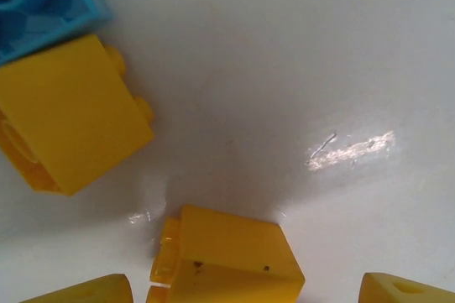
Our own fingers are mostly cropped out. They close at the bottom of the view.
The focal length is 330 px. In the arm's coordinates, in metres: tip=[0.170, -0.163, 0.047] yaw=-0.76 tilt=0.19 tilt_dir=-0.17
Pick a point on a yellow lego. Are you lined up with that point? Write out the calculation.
Yellow lego: pixel (227, 290)
Where the gripper would land: (244, 286)
Offset right in the image ≈ -0.005 m
Offset up in the image ≈ -0.001 m
Image right, in the arm's axes = (cos(yaw), sin(yaw)) = (cos(-0.76), sin(-0.76)) = (0.725, -0.689)
Image up, in the arm's axes = (-sin(yaw), cos(yaw)) = (0.689, 0.725)
Move = offset right * image right + offset up * image up = -0.005 * (0.725, -0.689) + (-0.001) * (0.689, 0.725) = (-0.004, 0.003) m
Target = tip + move = (0.170, -0.163) + (-0.004, 0.003) = (0.166, -0.160) m
Distance to move = sqrt((-0.004)^2 + 0.003^2) = 0.005 m
Lined up (within 0.02 m)? 0.005 < 0.02, so yes
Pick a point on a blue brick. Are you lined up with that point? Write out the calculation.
Blue brick: pixel (21, 1)
Where the gripper would land: (244, 286)
Offset right in the image ≈ -0.046 m
Offset up in the image ≈ 0.076 m
Image right, in the arm's axes = (cos(yaw), sin(yaw)) = (cos(-0.76), sin(-0.76)) = (0.725, -0.689)
Image up, in the arm's axes = (-sin(yaw), cos(yaw)) = (0.689, 0.725)
Move = offset right * image right + offset up * image up = -0.046 * (0.725, -0.689) + 0.076 * (0.689, 0.725) = (0.019, 0.087) m
Target = tip + move = (0.170, -0.163) + (0.019, 0.087) = (0.189, -0.076) m
Distance to move = sqrt(0.019^2 + 0.087^2) = 0.089 m
Lined up (within 0.02 m)? 0.089 >= 0.02, so no
